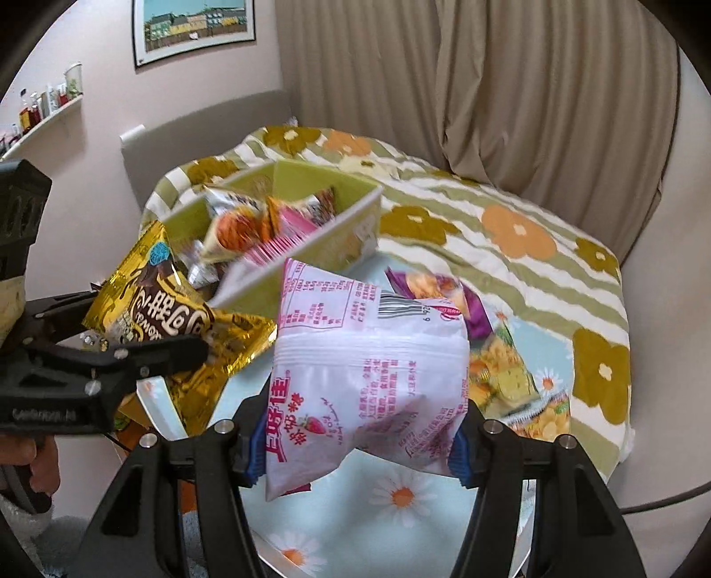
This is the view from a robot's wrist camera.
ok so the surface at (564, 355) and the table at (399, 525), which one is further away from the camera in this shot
the surface at (564, 355)

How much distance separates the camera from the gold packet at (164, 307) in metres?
0.116 m

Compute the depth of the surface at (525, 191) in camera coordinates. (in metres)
1.082 m

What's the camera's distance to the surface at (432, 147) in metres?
1.233 m

